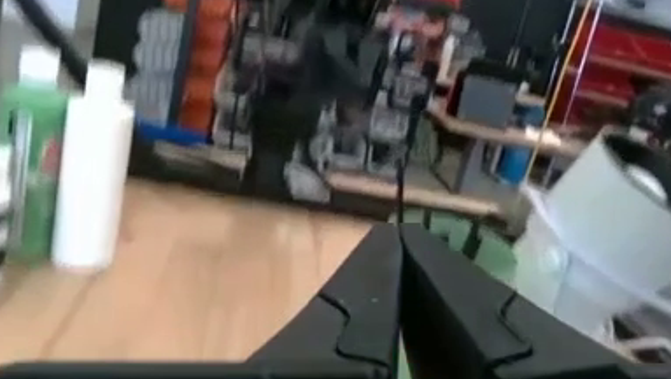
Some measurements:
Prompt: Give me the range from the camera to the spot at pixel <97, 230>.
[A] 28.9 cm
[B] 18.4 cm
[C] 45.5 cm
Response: [C] 45.5 cm

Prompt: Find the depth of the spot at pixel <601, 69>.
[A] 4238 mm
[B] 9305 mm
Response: [A] 4238 mm

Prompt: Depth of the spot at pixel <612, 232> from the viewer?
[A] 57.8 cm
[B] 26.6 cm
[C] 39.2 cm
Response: [C] 39.2 cm

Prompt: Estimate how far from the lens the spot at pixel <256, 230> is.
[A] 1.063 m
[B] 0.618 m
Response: [B] 0.618 m

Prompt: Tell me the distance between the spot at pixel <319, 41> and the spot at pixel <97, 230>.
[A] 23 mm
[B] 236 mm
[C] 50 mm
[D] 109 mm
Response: [B] 236 mm

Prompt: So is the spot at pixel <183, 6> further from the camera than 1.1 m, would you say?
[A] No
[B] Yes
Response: [B] Yes

